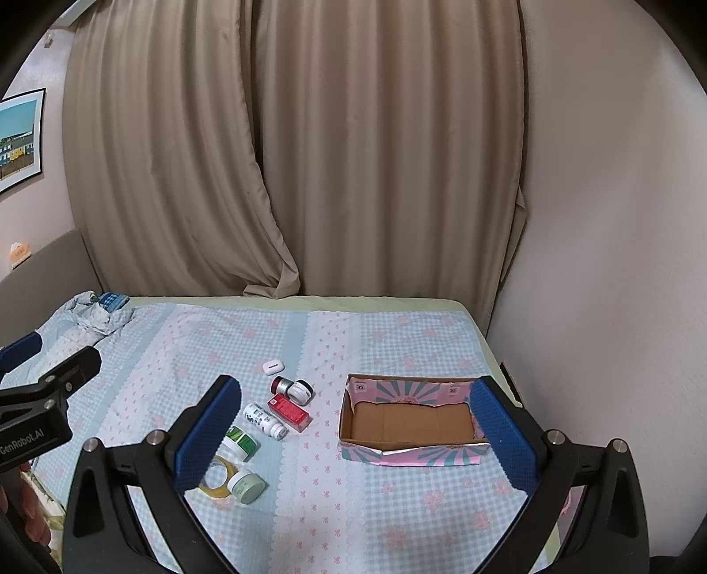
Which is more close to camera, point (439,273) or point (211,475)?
Point (211,475) is closer to the camera.
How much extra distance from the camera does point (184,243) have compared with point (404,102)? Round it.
Something like 0.29 metres.
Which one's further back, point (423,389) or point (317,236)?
The more distant is point (317,236).
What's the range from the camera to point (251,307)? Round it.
0.97 metres, roughly.
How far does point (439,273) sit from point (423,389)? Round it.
0.60 metres
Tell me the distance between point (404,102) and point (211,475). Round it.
Approximately 1.15 metres.
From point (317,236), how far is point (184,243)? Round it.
roughly 0.59 metres
